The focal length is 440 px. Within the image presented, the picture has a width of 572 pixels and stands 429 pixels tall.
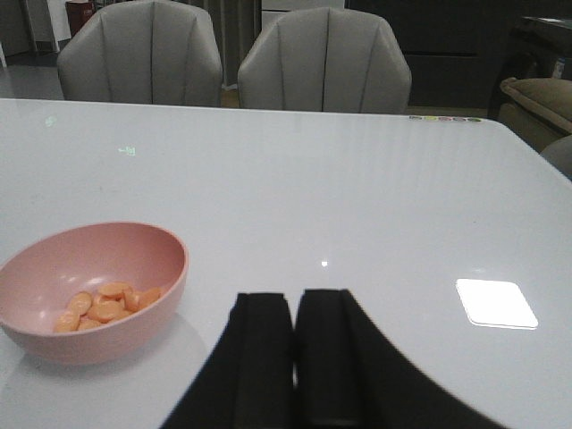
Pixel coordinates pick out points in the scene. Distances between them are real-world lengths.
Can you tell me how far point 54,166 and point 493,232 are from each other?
573 mm

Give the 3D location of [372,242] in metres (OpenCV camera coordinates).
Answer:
(0.093, 0.041, 0.463)

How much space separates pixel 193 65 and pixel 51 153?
2.258ft

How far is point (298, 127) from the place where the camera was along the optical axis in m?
0.798

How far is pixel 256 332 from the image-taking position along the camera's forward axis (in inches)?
3.92

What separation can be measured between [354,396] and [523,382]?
0.285 m

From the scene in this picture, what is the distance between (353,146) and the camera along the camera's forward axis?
0.715 metres

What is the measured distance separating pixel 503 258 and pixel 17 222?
511 millimetres

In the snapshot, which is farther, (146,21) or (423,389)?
(146,21)

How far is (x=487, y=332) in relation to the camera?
350 mm

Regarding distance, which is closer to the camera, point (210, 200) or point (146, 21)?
point (210, 200)

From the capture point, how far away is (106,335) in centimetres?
27.2

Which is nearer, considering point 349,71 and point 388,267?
point 388,267

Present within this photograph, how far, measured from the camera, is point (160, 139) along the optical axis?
0.723 metres

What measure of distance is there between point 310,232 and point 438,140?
0.377m

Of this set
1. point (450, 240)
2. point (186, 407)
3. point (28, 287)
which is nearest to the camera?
point (186, 407)

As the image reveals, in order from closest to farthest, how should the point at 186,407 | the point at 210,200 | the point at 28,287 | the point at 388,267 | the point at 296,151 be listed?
the point at 186,407, the point at 28,287, the point at 388,267, the point at 210,200, the point at 296,151

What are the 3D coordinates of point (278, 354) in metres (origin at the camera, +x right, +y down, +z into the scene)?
(-0.001, 0.032, 0.093)

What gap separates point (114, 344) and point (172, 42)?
1.184 m

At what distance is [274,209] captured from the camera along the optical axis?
521 mm

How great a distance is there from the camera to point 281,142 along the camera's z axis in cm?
72.6

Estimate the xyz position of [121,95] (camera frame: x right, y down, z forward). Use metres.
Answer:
(-0.492, -0.332, 1.350)

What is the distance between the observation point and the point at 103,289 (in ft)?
1.168
